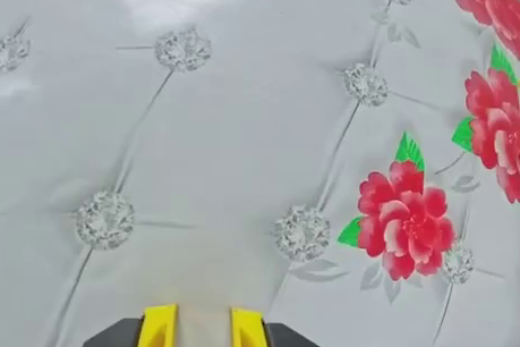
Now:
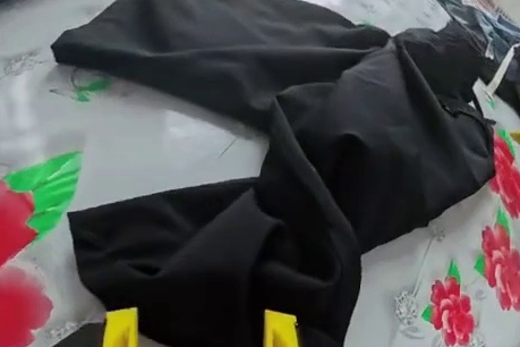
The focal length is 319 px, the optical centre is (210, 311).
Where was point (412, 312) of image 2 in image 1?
[317, 237]
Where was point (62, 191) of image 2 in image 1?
out of view
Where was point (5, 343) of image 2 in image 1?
out of view
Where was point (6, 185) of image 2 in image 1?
out of view
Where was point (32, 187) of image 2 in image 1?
out of view
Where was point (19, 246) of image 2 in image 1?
out of view
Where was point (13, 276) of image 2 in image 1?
out of view
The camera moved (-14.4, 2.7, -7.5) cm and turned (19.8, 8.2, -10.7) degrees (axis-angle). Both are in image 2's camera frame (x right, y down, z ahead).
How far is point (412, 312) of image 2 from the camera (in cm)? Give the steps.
Same point in image 1: (317, 237)
Lens distortion: too large to triangulate
Depth by eye ≈ 24.8 cm
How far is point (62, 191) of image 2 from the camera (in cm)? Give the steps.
Same point in image 1: out of view, so can't triangulate
Depth by eye ≈ 19.6 cm
